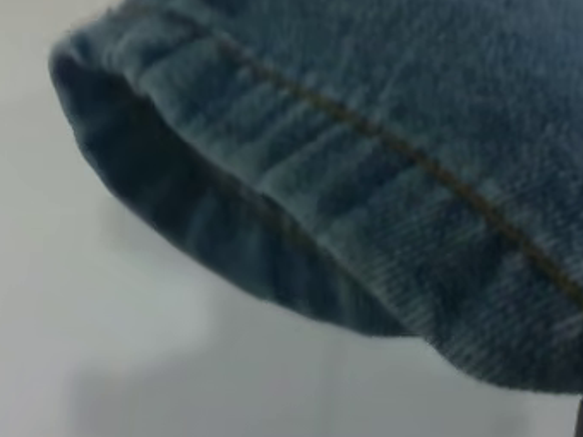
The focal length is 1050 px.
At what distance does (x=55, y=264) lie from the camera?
37.2 centimetres

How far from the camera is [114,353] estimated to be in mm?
374

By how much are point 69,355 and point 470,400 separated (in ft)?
0.476

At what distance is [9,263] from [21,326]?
0.91 inches

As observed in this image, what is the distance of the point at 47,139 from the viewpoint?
1.220ft

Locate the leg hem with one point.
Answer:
[400,208]

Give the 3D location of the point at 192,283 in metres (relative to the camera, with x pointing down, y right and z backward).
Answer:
(0.023, -0.035, -0.375)

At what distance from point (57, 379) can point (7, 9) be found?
132mm

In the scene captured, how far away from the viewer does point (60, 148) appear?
372mm

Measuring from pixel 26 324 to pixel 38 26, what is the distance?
106 mm

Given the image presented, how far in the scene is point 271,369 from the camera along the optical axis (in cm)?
37.6

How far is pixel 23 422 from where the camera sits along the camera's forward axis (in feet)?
1.221

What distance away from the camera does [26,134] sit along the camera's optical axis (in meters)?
0.371

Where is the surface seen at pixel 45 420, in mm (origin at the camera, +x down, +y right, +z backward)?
(72, -88, -373)

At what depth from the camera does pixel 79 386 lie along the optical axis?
37.3 cm
